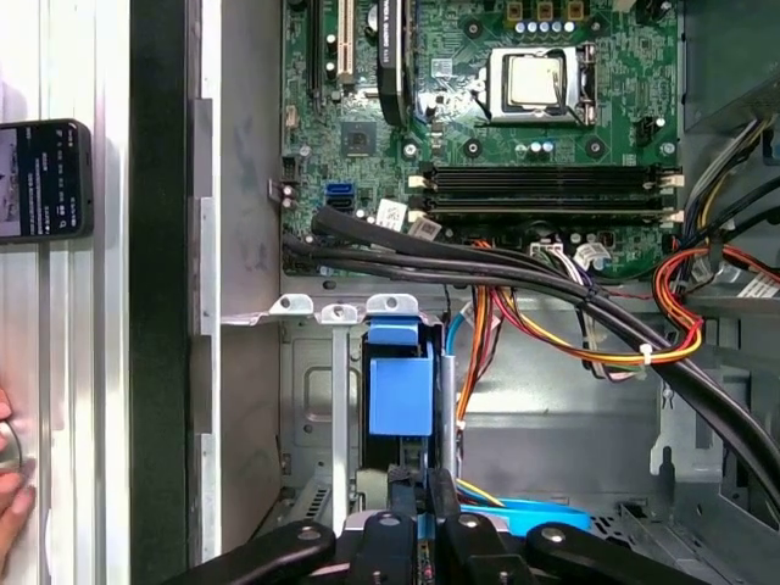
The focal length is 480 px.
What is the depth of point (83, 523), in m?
0.332
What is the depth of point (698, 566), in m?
0.247
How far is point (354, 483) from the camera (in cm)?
16.9
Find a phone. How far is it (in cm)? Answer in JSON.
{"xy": [43, 177], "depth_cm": 31.7}
